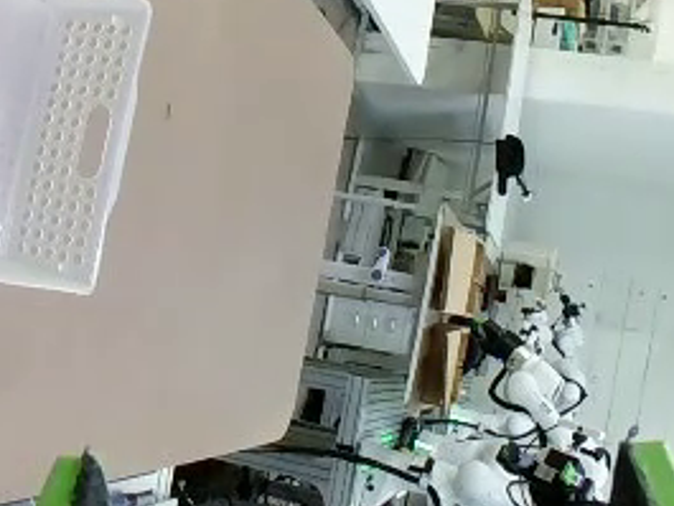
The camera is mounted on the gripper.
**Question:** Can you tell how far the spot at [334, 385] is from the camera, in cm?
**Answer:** Depth: 290.4cm.

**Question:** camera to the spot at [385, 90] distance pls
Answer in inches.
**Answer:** The spot at [385, 90] sits about 181.9in away.

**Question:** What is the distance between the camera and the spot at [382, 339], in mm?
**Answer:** 3501mm.

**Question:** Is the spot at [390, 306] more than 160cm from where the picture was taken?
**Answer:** Yep.

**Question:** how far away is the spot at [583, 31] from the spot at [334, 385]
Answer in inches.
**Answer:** I'd say 101.0in.

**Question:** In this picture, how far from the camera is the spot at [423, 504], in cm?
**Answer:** Roughly 286.8cm.

